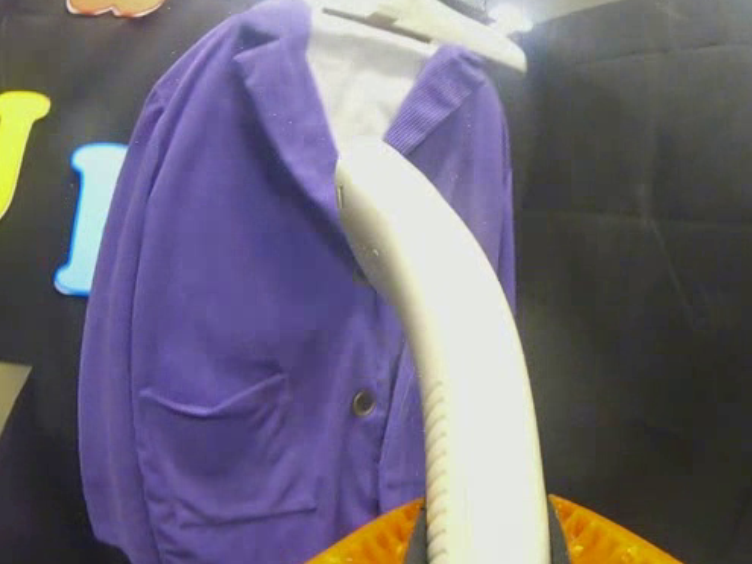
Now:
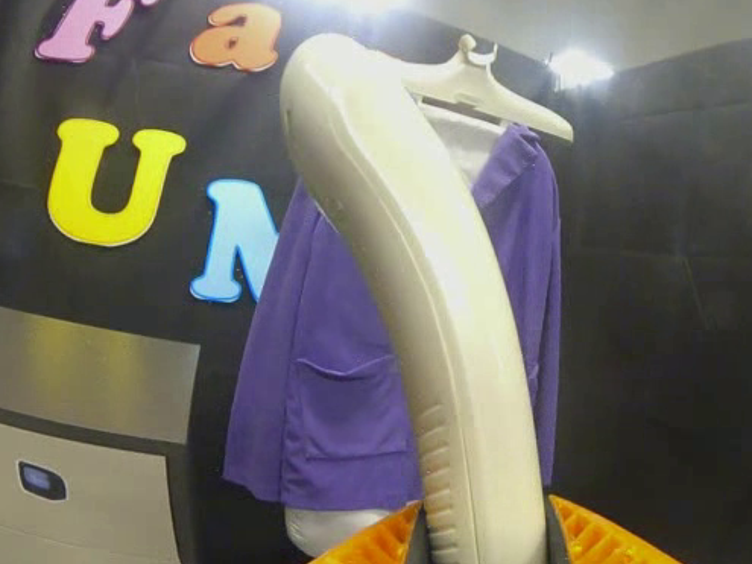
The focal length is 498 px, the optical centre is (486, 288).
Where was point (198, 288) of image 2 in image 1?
[62, 280]
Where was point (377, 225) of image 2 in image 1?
moved
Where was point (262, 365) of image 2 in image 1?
[100, 396]
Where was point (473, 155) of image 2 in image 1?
[393, 83]
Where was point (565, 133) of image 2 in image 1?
[515, 61]
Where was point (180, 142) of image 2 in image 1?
[43, 103]
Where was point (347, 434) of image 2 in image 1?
[229, 490]
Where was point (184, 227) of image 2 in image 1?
[45, 206]
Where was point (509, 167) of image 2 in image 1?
[443, 97]
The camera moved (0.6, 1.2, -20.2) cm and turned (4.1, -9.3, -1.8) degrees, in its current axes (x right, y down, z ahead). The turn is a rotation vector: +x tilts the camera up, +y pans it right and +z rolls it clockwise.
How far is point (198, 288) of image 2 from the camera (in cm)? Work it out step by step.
Match in image 1: (62, 280)
Lens distortion: too large to triangulate
Depth ≈ 93.7 cm
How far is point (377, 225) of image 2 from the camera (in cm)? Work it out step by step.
Match in image 1: it moved, so can't triangulate
Depth ≈ 12.0 cm
